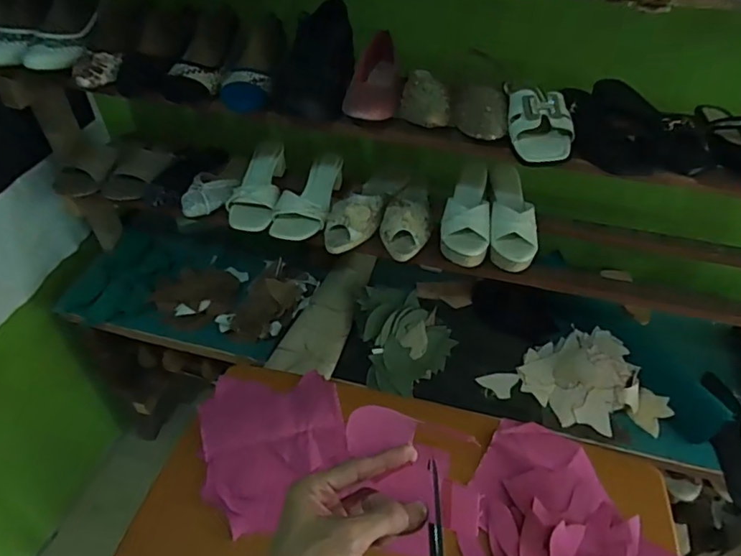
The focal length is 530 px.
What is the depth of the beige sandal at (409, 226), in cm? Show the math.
Opposite edges: (420, 182), (395, 260)
Actual size ~ 15.0 cm
Size in the image = sqrt((420 - 395)**2 + (260 - 182)**2) = 82 px
Depth = focal length * actual size / size in the image = 530 * 15.0 / 82 = 97.0 cm
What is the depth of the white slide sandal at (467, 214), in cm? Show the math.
Opposite edges: (467, 163), (467, 268)
Actual size ~ 19.0 cm
Size in the image = 268 - 163 = 105 px
Depth = focal length * actual size / size in the image = 530 * 19.0 / 105 = 95.9 cm
